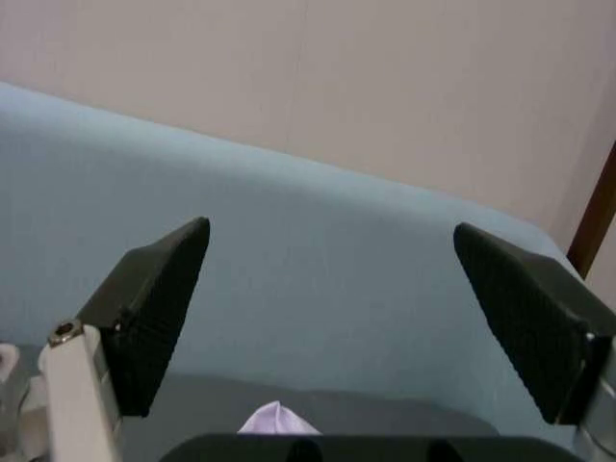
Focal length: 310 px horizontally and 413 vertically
- Find the distance between point 232,100 and the camera. Measure in m. Just the number.
= 0.668
- Point 408,163 vs point 99,48: is the first one farther from the camera? (Y/N)
= Y.
- Estimate the distance between the camera and point 398,80. Measure in m. Just the number.
= 0.689
- How far away from the viewer does point 293,65 sit (m)? Just the number.
= 0.661
- depth from camera for point 537,21
Measure in m. Just the number.
= 0.673
- Report the depth value at point 507,32. Measure in m. Just the number.
= 0.675
